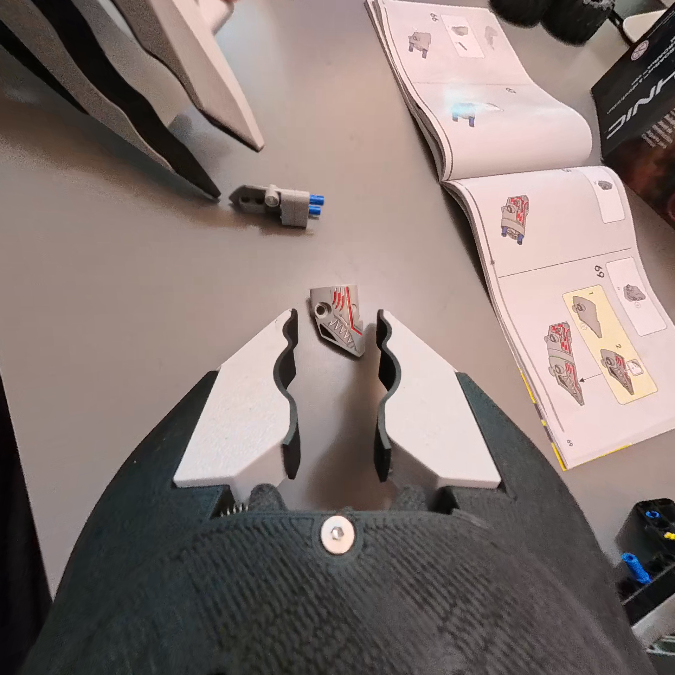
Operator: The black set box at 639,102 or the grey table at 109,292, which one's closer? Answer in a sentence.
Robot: The grey table is closer to the camera.
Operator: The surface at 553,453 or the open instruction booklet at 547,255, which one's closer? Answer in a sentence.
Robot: The surface at 553,453 is closer to the camera.
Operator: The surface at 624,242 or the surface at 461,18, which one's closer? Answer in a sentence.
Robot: The surface at 624,242 is closer to the camera.
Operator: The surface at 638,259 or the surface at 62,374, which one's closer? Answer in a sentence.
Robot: The surface at 62,374 is closer to the camera.
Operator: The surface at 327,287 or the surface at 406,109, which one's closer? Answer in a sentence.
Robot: The surface at 327,287 is closer to the camera.
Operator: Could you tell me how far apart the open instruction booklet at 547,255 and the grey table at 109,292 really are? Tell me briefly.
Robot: About 262 mm.
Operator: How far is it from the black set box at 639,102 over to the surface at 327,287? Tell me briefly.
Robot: Roughly 286 mm.
